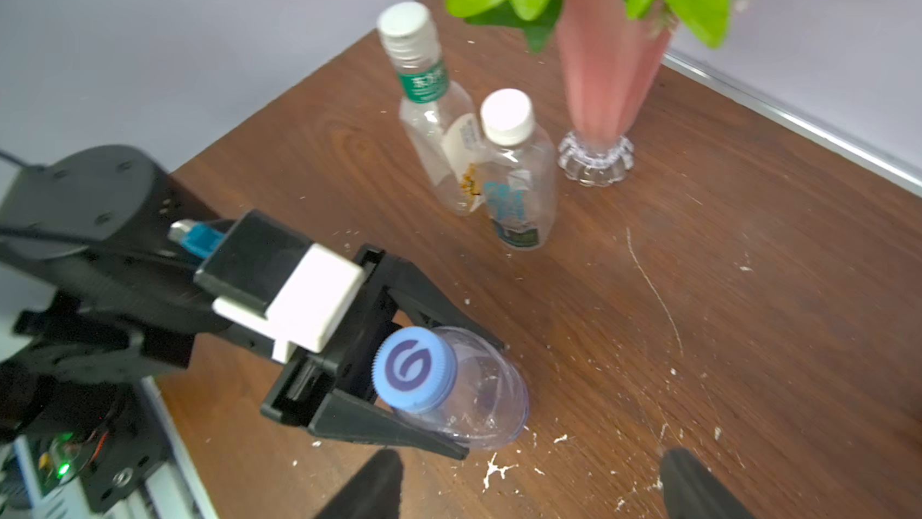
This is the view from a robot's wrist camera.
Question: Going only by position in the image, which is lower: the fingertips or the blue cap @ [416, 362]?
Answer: the fingertips

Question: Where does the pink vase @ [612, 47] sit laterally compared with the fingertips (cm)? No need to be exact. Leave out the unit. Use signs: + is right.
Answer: 7

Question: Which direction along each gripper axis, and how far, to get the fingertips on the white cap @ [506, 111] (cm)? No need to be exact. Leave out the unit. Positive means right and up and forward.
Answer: -1, 6, 25

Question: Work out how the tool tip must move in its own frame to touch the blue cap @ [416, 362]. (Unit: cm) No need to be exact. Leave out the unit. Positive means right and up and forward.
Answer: -4, -2, 6

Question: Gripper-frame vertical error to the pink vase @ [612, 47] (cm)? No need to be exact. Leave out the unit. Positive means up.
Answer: 10

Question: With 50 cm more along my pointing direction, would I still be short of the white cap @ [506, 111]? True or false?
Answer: false

